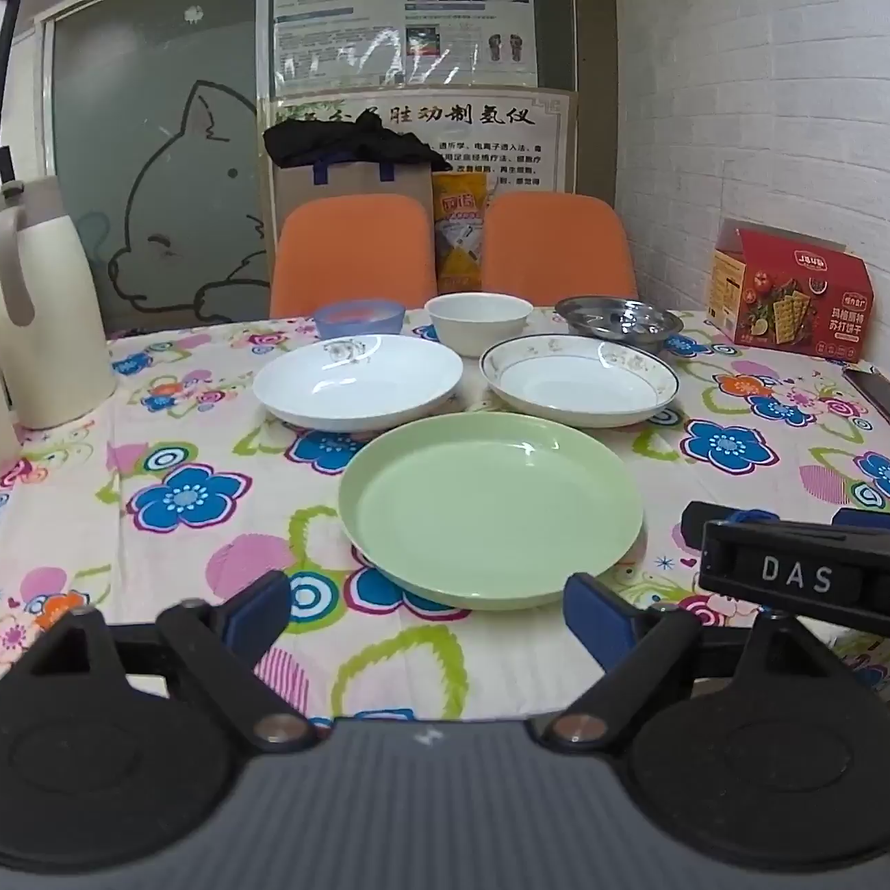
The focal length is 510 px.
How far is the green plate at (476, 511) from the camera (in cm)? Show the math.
True span ≈ 17.4 cm
Edges: (339, 511), (642, 511)
Span in the image = 642 - 339 = 303 px
Distance from the camera = focal length × true span / span in the image = 510 × 17.4 / 303 = 29.3 cm
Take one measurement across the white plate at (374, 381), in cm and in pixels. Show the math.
True span ≈ 17.1 cm
Edges: (257, 397), (462, 370)
Span in the image = √((462 - 257)² + (397 - 370)²) = 207 px
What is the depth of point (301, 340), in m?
0.58
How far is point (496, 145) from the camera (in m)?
1.31
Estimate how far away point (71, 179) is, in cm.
124.5
